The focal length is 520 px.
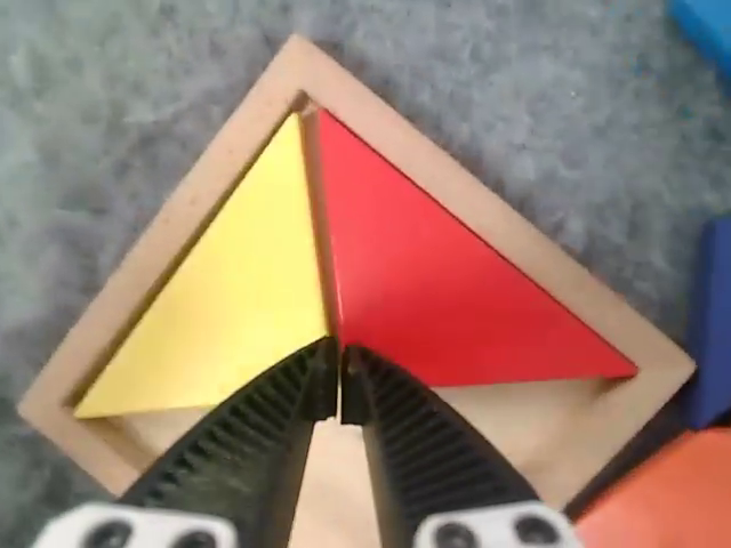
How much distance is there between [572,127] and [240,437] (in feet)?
0.335

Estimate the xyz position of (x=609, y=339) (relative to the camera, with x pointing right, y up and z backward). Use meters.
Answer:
(0.058, -0.017, -0.122)

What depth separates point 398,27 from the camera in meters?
0.128

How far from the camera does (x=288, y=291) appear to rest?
0.440 ft

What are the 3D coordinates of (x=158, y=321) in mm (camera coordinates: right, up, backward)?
(-53, -14, -138)

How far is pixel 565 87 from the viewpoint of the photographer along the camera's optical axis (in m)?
0.125

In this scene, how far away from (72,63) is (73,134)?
0.019 m

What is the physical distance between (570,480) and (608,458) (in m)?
0.010

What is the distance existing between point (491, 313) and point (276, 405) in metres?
0.055

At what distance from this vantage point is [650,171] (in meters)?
0.125

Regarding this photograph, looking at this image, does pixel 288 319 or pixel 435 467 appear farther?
pixel 288 319

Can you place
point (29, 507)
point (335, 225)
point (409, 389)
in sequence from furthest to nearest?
point (29, 507)
point (335, 225)
point (409, 389)

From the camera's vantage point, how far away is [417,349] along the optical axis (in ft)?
0.406

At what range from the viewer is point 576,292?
12.1 cm

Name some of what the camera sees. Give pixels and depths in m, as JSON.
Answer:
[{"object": "yellow triangle", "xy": [230, 297], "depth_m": 0.136}, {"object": "square wooden tray", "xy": [181, 228], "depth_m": 0.136}, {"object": "red triangle", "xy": [423, 297], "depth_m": 0.124}]

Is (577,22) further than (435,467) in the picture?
Yes

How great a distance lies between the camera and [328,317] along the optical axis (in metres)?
0.133

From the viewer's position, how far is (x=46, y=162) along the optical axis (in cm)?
14.9
